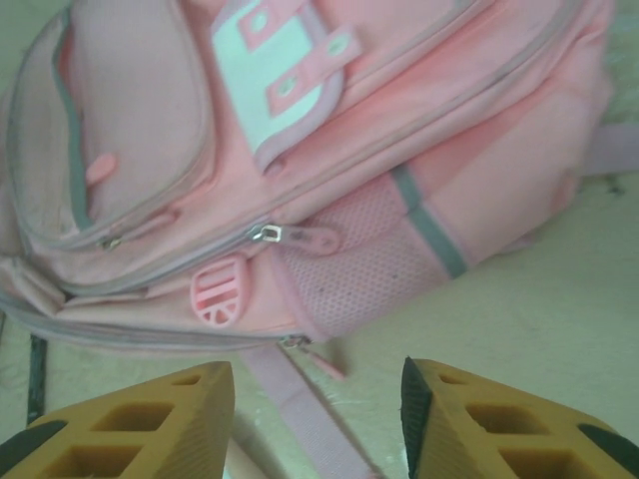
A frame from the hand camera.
Work out how much farther the surface at (103, 365) lies from the camera than the pink strap at (301, 409) does. I need it in mm. Answer in a sentence.

It's 68 millimeters farther away.

How much distance separates the camera from the surface at (333, 217) in mm? Answer in a sentence.

It's about 207 millimeters away.

How far is the pink strap at (301, 409) away from the surface at (93, 93) in mm? Tell me briefly.

~252 millimeters

If I'm looking through this camera, how far away is the surface at (93, 93) in mm? Tell me briefly.

Around 270 millimeters.

Tell me which of the surface at (451, 445) and the surface at (318, 365) sits nearer to the lens. Answer in a sentence.

The closer one is the surface at (451, 445).

